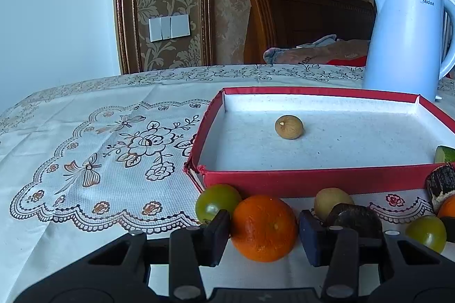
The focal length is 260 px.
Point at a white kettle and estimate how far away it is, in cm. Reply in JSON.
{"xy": [409, 37], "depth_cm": 36.0}
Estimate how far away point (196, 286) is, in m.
0.063
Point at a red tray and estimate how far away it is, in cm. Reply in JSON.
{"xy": [336, 178], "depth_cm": 20.2}
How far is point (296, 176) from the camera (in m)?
0.198
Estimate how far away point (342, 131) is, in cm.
32.1
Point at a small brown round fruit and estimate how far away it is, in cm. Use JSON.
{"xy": [289, 127], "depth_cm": 29.0}
